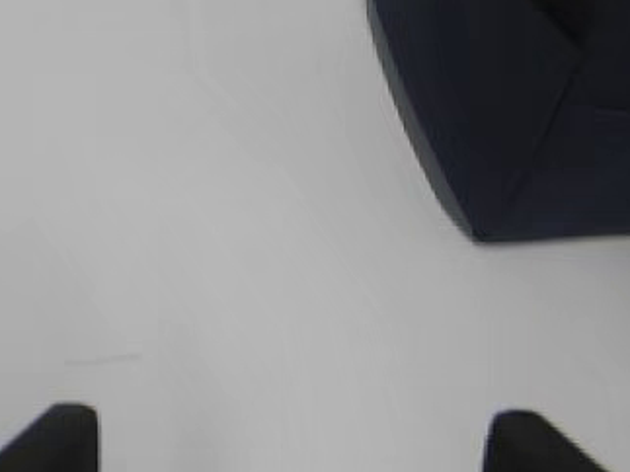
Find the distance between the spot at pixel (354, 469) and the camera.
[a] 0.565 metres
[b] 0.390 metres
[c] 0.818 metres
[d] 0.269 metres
b
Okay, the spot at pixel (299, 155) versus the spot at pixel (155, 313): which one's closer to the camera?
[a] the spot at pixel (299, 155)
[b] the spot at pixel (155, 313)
b
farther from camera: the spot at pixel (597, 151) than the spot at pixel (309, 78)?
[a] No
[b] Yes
a
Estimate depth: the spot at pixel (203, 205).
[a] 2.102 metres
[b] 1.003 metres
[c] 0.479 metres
c
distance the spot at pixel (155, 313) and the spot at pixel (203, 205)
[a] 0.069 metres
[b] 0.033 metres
a
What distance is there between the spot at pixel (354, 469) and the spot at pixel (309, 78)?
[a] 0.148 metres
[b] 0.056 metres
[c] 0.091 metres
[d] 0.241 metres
d
